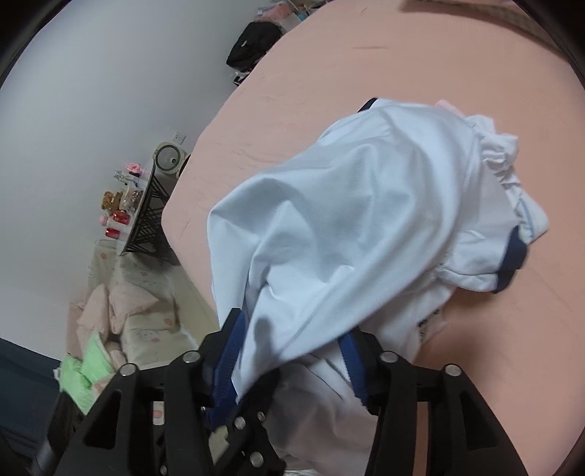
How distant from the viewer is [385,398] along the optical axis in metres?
0.061

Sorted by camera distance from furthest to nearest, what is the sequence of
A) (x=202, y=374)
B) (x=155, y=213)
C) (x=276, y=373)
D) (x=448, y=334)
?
(x=155, y=213) > (x=448, y=334) > (x=276, y=373) > (x=202, y=374)

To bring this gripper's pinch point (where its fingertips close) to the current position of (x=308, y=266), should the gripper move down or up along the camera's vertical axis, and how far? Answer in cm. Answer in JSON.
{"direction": "up", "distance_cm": 3.0}

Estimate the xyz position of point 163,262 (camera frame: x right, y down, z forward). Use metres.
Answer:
(-0.992, 0.061, 1.544)

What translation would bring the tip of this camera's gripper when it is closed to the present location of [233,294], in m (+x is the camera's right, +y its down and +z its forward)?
(-0.035, -0.013, 0.000)

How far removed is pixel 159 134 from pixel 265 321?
183.8 cm

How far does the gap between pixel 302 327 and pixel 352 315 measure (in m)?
0.025

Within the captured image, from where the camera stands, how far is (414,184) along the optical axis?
93mm

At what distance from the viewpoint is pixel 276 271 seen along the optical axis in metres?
0.126

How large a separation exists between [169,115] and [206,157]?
1340mm

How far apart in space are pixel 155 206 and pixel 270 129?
1.103 metres

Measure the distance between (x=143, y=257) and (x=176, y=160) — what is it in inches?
31.50

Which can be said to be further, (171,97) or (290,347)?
(171,97)

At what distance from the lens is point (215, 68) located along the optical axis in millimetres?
1299

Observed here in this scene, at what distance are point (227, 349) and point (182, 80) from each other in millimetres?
1965

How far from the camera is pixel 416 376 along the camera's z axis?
0.205 ft

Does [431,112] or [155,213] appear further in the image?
[155,213]

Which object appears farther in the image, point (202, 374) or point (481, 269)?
point (481, 269)

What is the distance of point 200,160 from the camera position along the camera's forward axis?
53.9 cm

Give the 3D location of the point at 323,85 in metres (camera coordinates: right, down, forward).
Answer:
(0.061, -0.322, 0.338)

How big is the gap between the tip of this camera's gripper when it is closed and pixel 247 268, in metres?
0.039

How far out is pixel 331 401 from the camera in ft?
0.354

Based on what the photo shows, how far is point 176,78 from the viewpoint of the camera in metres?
1.167

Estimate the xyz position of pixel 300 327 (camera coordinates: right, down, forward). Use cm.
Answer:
(0.4, 3.6, 10.7)

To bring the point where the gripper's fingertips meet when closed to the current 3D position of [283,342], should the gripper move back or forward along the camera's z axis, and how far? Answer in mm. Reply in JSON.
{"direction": "back", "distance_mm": 19}

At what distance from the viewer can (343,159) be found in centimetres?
10.6

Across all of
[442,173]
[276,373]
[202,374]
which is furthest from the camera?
[276,373]
